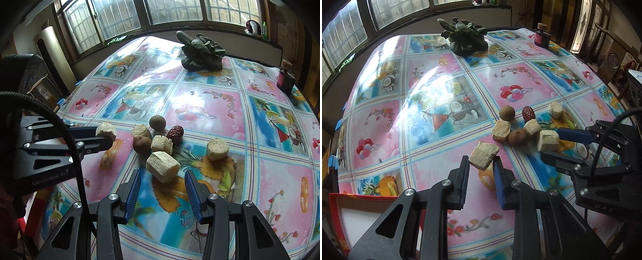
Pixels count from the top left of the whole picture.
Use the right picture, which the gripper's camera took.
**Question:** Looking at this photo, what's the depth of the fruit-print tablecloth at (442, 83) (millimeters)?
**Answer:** approximately 227 mm

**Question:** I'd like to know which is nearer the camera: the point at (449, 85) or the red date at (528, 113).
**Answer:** the red date at (528, 113)

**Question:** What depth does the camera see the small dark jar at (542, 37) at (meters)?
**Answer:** approximately 0.295 m

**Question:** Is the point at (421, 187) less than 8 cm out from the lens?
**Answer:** no

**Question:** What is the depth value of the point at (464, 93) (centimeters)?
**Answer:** approximately 20.9 cm

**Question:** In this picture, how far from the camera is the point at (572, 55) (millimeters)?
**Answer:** approximately 292 mm

